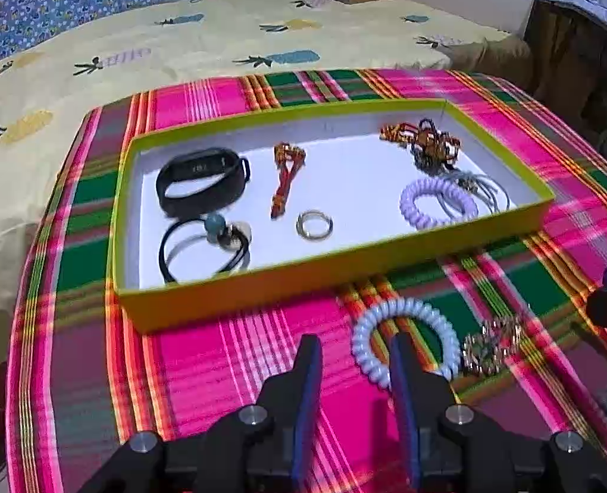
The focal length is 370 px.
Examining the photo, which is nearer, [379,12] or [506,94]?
[506,94]

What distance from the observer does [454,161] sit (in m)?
0.291

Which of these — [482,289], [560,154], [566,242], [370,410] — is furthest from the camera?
[560,154]

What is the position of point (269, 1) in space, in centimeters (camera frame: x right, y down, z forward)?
(-15.6, -90.7, 114.0)

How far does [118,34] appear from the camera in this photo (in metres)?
0.875

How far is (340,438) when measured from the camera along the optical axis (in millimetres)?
144

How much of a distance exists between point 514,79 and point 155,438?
4.227 feet

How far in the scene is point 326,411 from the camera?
0.152m

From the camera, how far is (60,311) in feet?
0.589

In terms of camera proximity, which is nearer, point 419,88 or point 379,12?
point 419,88

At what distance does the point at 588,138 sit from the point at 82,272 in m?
1.539

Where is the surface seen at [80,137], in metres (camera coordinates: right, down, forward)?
(-0.235, -0.111, 0.317)

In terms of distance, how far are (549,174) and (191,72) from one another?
0.602m

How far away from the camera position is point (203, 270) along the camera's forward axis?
0.670 ft

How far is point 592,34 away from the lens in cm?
73.3

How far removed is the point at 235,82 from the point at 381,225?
0.873 ft

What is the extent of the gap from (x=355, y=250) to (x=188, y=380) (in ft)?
0.339

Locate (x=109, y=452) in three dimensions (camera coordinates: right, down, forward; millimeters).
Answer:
(-92, 92, 131)

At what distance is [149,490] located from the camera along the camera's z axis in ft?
0.184

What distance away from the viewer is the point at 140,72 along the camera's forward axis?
2.081 ft

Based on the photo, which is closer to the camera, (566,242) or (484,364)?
(484,364)

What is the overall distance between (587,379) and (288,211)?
216 mm

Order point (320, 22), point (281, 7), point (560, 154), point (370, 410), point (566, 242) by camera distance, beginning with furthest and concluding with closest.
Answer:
1. point (281, 7)
2. point (320, 22)
3. point (560, 154)
4. point (566, 242)
5. point (370, 410)
